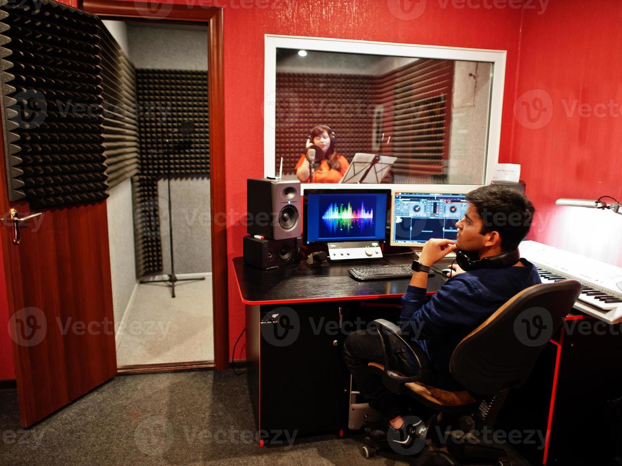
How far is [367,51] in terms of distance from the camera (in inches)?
112

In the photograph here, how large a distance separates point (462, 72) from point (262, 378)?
2.34 metres

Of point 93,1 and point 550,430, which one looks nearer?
point 550,430

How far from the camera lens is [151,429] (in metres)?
2.35

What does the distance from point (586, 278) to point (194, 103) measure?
368 cm

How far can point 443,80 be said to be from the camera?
121 inches

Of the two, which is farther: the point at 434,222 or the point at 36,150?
the point at 434,222

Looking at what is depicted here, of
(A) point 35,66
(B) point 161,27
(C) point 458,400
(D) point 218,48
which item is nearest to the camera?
(C) point 458,400

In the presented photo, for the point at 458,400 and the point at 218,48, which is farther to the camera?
the point at 218,48

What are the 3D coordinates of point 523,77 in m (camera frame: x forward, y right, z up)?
(3.02, 1.42, 1.04)

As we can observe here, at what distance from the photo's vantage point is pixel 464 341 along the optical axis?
1.56 meters

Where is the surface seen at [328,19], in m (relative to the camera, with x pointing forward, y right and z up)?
(2.76, 0.11, 1.30)

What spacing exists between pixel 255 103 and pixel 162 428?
6.22 ft

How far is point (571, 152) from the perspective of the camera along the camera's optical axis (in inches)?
102

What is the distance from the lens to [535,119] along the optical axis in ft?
9.56

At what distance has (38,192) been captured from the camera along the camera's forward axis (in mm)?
2202

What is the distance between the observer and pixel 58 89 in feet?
7.49

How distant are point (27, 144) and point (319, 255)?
1.54 metres

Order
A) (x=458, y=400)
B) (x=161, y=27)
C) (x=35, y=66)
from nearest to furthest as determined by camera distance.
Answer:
(x=458, y=400) < (x=35, y=66) < (x=161, y=27)

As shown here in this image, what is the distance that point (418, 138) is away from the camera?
10.5 ft

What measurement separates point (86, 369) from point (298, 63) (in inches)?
87.7

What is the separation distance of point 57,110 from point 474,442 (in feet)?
8.46

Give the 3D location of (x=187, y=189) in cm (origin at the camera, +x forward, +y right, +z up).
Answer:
(455, -123, 44)
